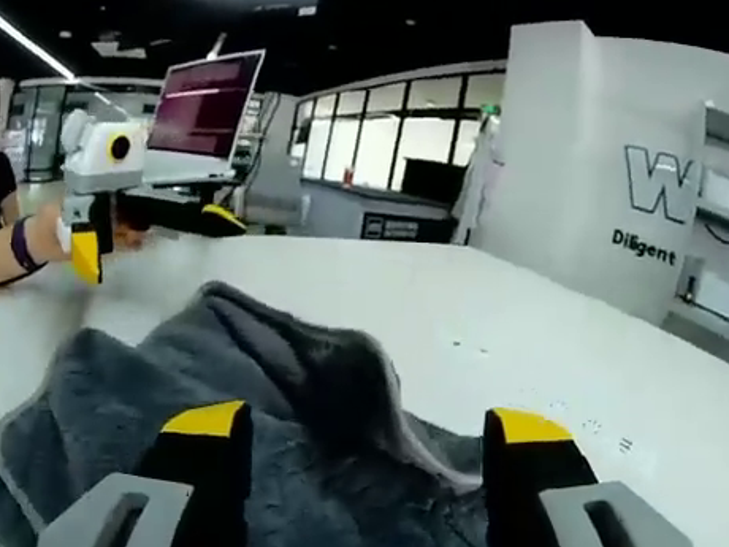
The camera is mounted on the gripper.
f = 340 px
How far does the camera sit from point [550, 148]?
approximately 2.18 metres
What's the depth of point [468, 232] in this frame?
approximately 2.57 metres
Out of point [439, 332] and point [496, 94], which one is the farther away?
point [496, 94]
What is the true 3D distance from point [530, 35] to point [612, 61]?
approximately 0.77 metres
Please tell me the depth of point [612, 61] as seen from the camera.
approximately 1.68 metres
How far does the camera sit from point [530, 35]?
approximately 2.07 metres
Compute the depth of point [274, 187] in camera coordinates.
approximately 2.60 metres
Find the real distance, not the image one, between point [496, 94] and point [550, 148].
approximately 1.46 metres
